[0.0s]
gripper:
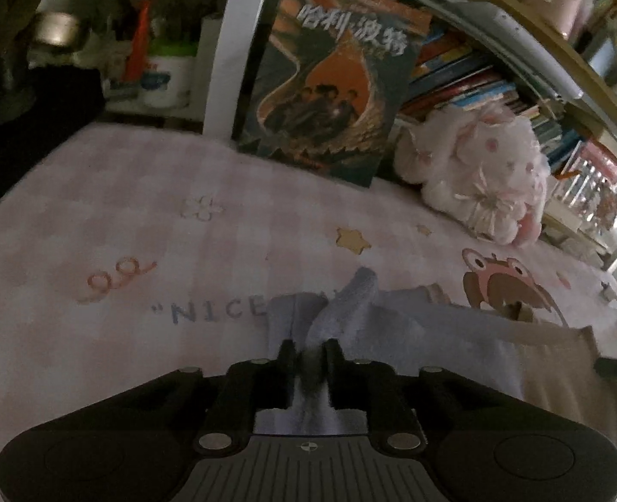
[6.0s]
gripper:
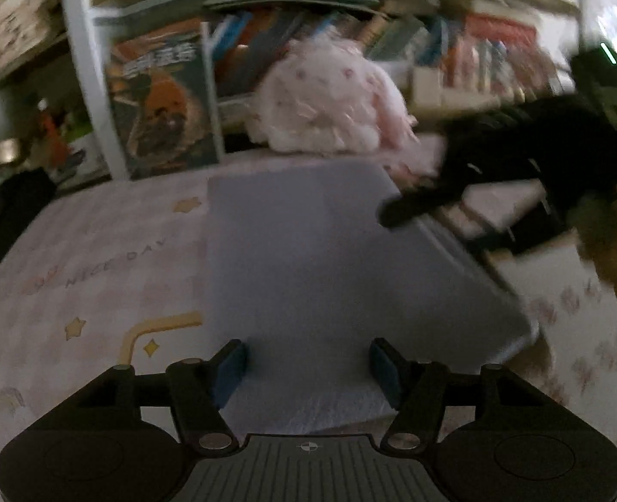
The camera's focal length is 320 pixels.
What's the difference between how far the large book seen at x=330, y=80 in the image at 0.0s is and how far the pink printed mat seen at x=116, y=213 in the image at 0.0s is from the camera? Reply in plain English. The large book seen at x=330, y=80 in the image at 0.0s is 86mm farther back.
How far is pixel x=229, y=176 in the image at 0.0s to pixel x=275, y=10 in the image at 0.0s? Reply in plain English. It comes to 206mm.
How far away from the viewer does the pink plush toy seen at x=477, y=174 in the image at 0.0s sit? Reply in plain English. Looks like 355mm.
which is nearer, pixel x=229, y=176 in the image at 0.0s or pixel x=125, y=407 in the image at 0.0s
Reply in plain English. Pixel x=125, y=407 in the image at 0.0s is nearer the lens.
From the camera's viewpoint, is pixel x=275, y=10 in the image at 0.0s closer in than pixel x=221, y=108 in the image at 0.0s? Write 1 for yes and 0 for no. 1
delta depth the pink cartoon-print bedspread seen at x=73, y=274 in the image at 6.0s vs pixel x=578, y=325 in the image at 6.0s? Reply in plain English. By about 106mm.
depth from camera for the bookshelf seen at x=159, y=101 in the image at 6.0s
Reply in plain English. Depth: 406mm.
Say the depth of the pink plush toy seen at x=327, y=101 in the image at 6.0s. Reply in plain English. Close to 398mm.
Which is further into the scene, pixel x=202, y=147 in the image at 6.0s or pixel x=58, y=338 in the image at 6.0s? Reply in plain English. Pixel x=202, y=147 in the image at 6.0s is further away.
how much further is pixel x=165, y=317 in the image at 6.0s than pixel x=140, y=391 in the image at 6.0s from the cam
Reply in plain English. The gap is 159mm.
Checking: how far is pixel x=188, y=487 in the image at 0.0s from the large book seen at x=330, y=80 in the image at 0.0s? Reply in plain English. Somewhere around 365mm.
